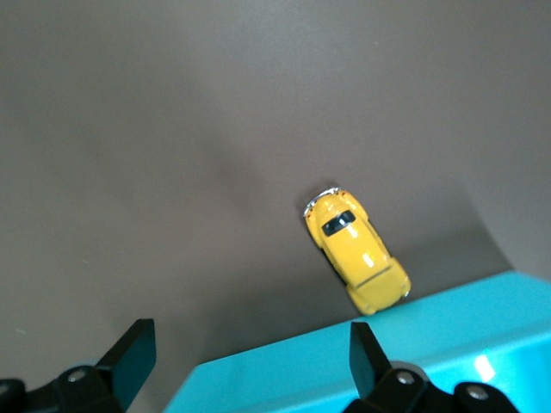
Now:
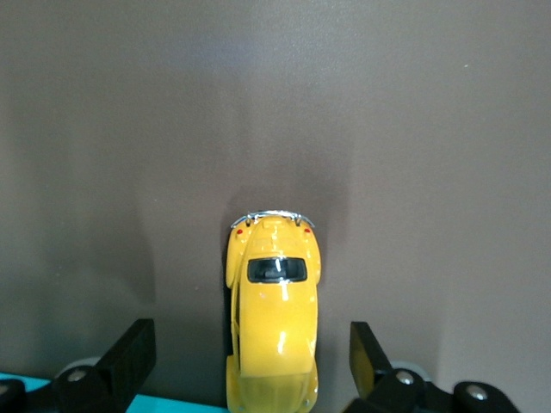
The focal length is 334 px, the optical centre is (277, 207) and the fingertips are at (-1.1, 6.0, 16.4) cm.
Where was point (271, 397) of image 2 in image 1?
[379, 291]
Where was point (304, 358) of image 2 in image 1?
[383, 262]
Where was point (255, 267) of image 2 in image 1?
[327, 228]
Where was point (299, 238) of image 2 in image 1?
[341, 200]
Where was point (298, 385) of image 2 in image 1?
[390, 278]
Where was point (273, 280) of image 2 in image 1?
[338, 228]
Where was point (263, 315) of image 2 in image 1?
[343, 248]
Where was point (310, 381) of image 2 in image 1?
[399, 274]
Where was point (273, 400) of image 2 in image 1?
[381, 293]
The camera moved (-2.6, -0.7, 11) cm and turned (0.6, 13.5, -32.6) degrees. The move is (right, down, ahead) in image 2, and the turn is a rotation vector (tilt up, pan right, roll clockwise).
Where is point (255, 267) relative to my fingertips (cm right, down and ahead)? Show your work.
Match in image 1: (327, 228)
Lens distortion: small
Without the rotation = (327, 228) rotated by (-0.6, -13.5, 32.6) degrees = (232, 233)
Disparity in y = 233 − 267 = -34 px
Pixels from centre = 233 − 207 = 26 px
Depth = (focal length × move down − pixels from centre × move ahead) / disparity = (334 × (-0.7) − 26 × 11) / (-34) = (-233.8 − 286) / (-34) = -519.8 / (-34) = 15.3 cm
Right of the camera = (x − centre x) × depth / focal length = (255 − 277) × 15.3 / 334 = -1.0 cm
Down from the camera = (y − centre y) × depth / focal length = (267 − 207) × 15.3 / 334 = 2.7 cm
Offset = (right, down, depth) − fingertips = (-1.0, 2.7, 15.3) − (-1.1, 6.0, 16.4) = (0.1, -3.3, -1.1) cm
If I closed now, would that point be between the fingertips? no
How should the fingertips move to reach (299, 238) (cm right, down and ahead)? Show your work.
Match in image 1: (341, 200)
Lens distortion: small
Without the rotation = (341, 200) rotated by (-0.6, -13.5, 32.6) degrees = (258, 217)
Disparity in x = 258 − 299 = -41 px
Pixels from centre = 258 − 277 = -19 px
Depth = (focal length × move right − pixels from centre × move ahead) / disparity = (334 × (-2.6) − (-19) × 11) / (-41) = (-868.4 − (-209)) / (-41) = -659.4 / (-41) = 16.1 cm
Right of the camera = (x − centre x) × depth / focal length = (299 − 277) × 16.1 / 334 = 1.1 cm
Down from the camera = (y − centre y) × depth / focal length = (238 − 207) × 16.1 / 334 = 1.5 cm
Offset = (right, down, depth) − fingertips = (1.1, 1.5, 16.1) − (-1.1, 6.0, 16.4) = (2.2, -4.5, -0.3) cm
If I closed now, would that point be between the fingertips? no
